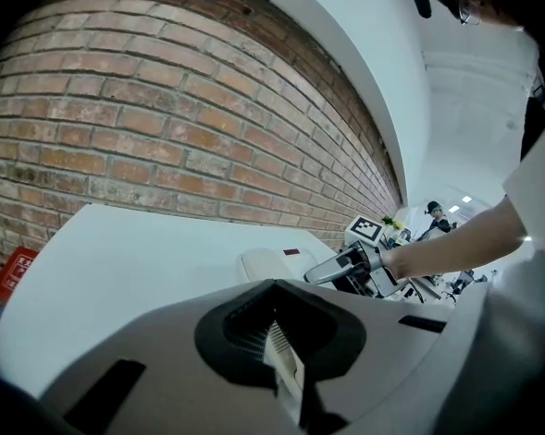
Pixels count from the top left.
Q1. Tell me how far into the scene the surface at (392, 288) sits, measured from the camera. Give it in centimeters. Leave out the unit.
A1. 16.2

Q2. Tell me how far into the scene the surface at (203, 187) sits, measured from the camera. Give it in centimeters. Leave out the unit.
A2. 34.1

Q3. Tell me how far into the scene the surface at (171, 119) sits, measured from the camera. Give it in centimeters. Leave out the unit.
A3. 22.9

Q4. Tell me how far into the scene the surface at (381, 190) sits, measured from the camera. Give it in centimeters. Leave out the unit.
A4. 105.9

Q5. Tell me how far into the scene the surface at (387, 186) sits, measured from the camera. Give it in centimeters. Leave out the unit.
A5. 110.0

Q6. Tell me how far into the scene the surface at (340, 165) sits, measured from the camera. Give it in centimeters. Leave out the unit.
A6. 59.2

